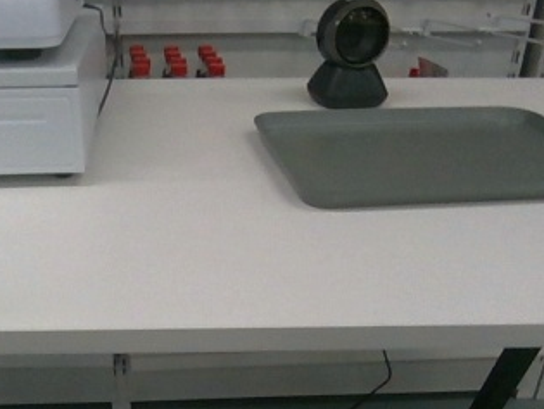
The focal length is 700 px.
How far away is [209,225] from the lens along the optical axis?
1.941 feet

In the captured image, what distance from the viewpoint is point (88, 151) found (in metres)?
0.688

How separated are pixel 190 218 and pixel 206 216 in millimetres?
14

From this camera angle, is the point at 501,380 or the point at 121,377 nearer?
the point at 501,380

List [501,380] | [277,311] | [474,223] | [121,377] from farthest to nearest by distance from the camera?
1. [121,377]
2. [501,380]
3. [474,223]
4. [277,311]

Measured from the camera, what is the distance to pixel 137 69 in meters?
1.285

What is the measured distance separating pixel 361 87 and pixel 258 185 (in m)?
0.327

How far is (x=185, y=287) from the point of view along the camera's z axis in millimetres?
494

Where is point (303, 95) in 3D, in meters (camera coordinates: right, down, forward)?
(0.039, -0.150, 1.016)

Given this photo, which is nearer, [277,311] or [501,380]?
[277,311]

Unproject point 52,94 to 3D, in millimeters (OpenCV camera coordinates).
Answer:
(-196, -99, 620)

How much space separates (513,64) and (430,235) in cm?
122.2

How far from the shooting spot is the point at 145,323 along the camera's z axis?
44.7 cm

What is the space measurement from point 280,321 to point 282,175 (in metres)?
0.275

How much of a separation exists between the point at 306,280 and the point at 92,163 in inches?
12.04

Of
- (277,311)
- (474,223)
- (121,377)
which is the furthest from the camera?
(121,377)

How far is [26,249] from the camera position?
53.0cm

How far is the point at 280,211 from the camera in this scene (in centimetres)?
62.8

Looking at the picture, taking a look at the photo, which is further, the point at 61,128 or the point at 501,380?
the point at 501,380

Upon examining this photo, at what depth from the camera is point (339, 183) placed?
691 mm

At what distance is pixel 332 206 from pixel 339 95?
1.113 feet

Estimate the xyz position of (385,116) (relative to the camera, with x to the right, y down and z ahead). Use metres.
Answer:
(0.132, -0.103, 0.876)

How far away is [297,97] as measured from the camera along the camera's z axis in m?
1.005
